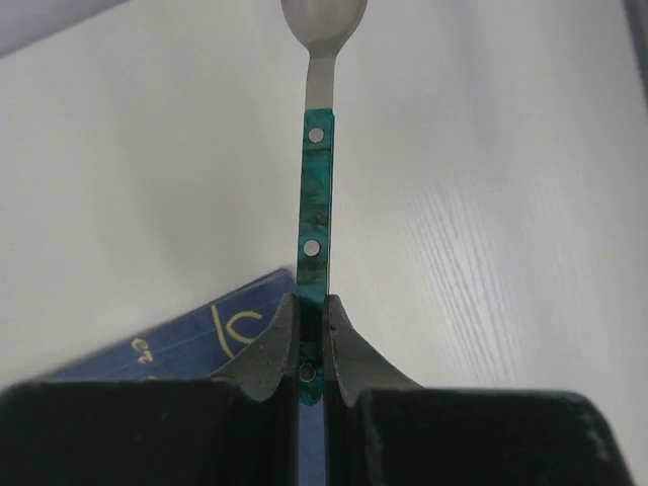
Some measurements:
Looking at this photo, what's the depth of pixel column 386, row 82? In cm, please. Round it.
I'd estimate 31 centimeters.
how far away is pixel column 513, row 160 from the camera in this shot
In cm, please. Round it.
Maybe 31 centimeters.
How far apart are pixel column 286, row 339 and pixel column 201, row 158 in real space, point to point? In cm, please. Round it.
It's about 27 centimeters.
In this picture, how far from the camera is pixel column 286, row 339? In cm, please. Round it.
About 10 centimeters.
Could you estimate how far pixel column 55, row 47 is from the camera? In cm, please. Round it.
It's 32 centimeters away.
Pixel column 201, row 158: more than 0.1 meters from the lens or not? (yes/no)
yes
